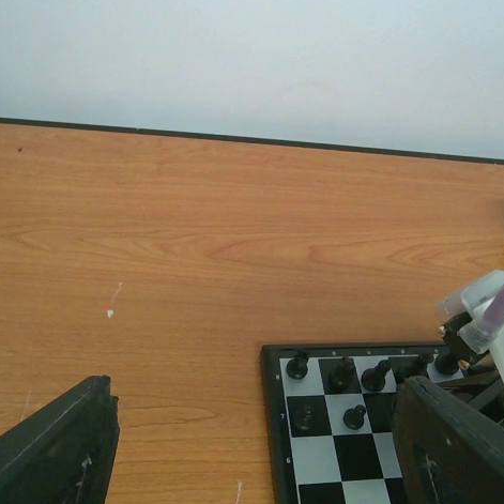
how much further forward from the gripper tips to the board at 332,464 5.4 inches
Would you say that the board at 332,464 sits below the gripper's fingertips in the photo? yes
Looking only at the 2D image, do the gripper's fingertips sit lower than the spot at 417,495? no
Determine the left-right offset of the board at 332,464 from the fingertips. 2.2 inches right
